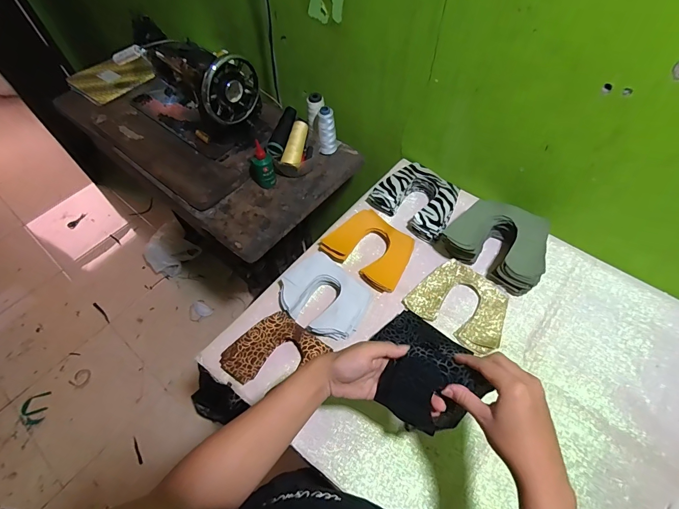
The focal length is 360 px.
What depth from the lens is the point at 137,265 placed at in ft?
5.324

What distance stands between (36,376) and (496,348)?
1.663m

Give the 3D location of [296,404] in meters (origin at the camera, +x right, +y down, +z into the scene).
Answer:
(-0.048, 0.169, 0.400)

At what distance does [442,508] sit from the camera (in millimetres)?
486

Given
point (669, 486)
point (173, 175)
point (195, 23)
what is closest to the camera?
point (669, 486)

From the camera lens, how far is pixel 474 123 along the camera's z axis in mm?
680

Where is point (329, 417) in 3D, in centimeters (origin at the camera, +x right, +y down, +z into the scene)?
(-1.5, 25.3, 54.8)

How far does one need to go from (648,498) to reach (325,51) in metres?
0.970

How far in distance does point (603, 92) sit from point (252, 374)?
0.670 metres

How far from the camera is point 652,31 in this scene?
1.458 ft

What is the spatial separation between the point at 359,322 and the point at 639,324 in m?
0.481

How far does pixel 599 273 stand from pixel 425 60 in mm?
512

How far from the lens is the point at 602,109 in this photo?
1.725 feet

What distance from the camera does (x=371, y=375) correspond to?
1.402 ft

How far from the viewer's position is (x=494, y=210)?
2.203 ft

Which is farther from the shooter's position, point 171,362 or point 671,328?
point 171,362

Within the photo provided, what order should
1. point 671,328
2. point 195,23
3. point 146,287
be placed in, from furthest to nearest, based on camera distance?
point 146,287, point 195,23, point 671,328

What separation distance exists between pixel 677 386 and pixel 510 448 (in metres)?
0.442

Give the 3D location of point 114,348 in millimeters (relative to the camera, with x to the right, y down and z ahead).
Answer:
(-911, 383, 1423)

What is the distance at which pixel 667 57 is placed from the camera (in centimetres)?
44.7

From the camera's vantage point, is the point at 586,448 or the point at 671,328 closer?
the point at 586,448

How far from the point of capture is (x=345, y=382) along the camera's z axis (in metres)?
0.409

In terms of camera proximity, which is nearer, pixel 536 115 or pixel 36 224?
pixel 536 115
